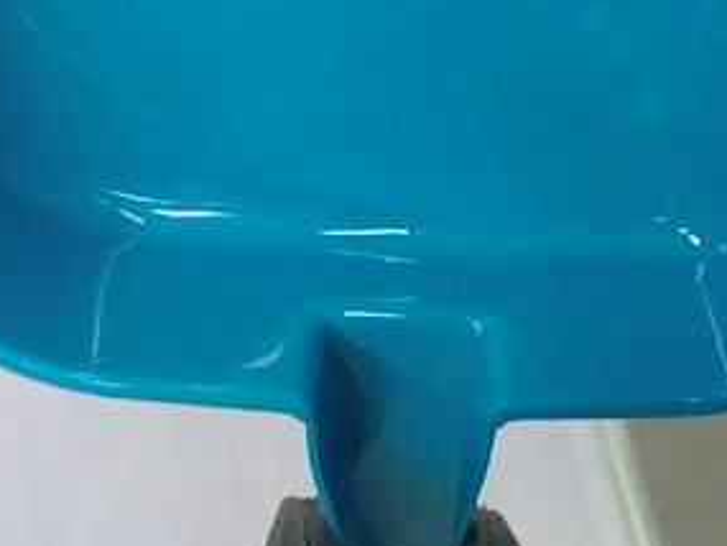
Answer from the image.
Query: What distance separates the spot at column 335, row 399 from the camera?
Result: Around 0.111 m.
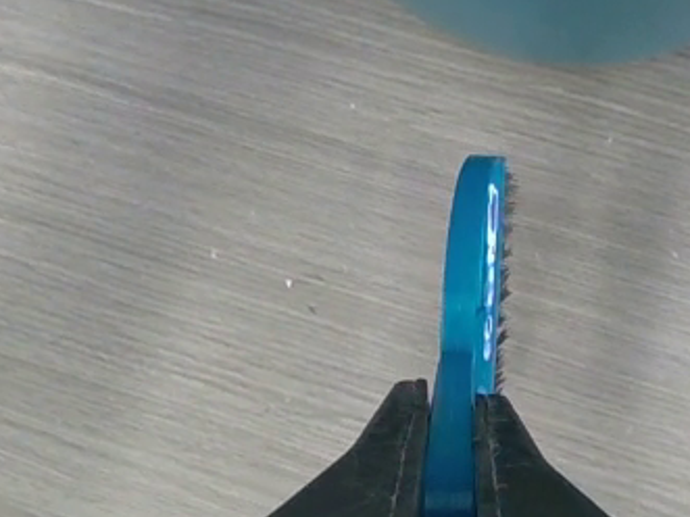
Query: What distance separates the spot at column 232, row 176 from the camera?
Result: Around 0.356 m.
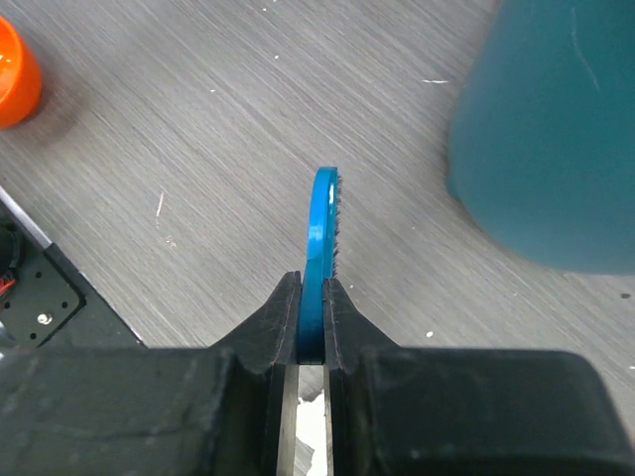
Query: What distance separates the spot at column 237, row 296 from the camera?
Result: Around 0.358 m.
